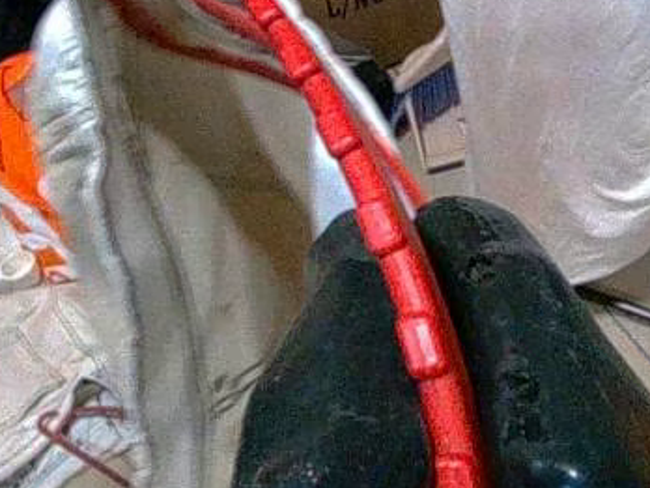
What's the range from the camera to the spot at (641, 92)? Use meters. Around 0.600 m
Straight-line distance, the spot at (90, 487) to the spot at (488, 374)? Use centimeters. Around 94.3 cm
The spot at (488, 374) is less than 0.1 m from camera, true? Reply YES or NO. YES
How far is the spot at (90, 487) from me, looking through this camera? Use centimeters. Around 92.2 cm
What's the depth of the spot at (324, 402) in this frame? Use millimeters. Around 62 mm
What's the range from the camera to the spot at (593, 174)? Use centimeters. Around 67.7 cm
